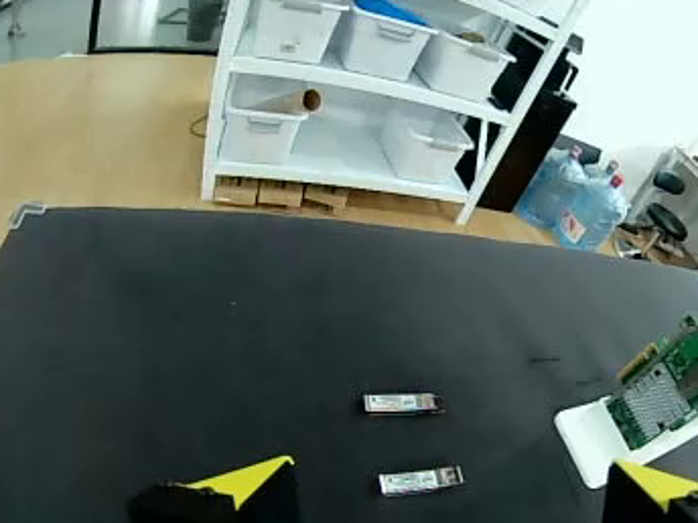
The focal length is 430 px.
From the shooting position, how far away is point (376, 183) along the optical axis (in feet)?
5.620

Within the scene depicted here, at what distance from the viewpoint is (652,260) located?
2.351 meters

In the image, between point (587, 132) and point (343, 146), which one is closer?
point (343, 146)

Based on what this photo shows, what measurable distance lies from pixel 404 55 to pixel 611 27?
131.9 cm

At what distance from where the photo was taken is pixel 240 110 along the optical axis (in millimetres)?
1383

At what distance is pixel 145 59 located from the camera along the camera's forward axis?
2538 mm

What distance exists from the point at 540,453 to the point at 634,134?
2663 mm

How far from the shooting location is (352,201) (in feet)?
5.985

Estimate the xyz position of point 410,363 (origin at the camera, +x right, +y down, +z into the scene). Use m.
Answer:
(0.050, 0.085, 0.346)

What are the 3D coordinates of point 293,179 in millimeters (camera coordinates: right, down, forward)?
(-222, -316, 1625)

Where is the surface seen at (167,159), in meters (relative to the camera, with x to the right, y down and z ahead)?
(-0.817, -0.456, 1.735)

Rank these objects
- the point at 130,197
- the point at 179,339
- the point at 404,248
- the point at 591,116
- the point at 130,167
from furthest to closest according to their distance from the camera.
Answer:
1. the point at 591,116
2. the point at 130,167
3. the point at 130,197
4. the point at 404,248
5. the point at 179,339

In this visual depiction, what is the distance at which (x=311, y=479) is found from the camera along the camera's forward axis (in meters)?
0.254

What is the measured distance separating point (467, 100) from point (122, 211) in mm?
1424

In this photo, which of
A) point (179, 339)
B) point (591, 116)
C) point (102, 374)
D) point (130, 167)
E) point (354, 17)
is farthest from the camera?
point (591, 116)

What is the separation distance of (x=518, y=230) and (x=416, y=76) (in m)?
0.988

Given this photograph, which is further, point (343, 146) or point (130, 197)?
point (343, 146)

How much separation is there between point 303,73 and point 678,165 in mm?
2610

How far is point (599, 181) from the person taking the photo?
6.219 ft

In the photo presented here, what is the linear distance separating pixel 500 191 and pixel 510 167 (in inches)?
5.90

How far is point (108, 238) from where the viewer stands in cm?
36.3

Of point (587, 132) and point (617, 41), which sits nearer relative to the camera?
point (617, 41)

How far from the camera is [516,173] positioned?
1975 mm
